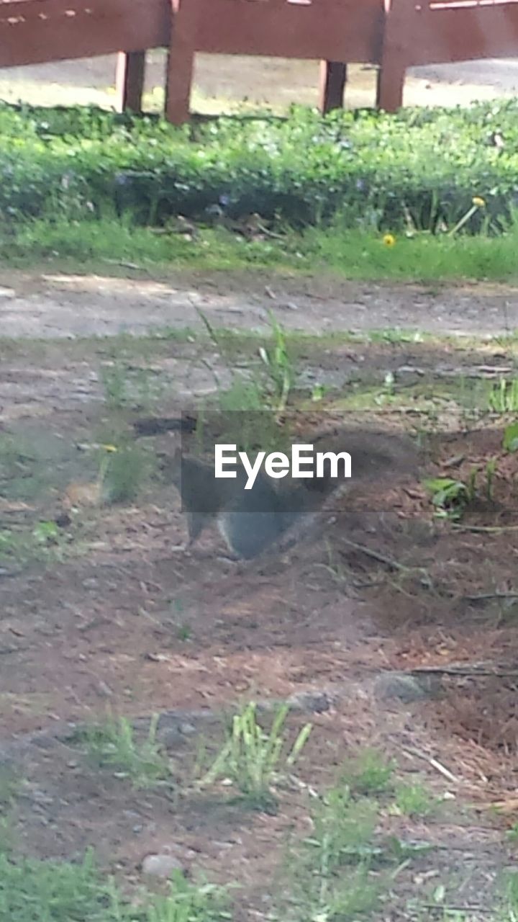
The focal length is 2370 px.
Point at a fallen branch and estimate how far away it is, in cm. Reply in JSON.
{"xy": [435, 766], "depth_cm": 288.5}
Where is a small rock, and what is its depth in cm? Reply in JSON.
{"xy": [401, 688], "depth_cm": 298.1}
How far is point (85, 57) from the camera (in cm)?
327.7
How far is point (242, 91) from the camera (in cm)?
335.7
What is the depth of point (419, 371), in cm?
338.4
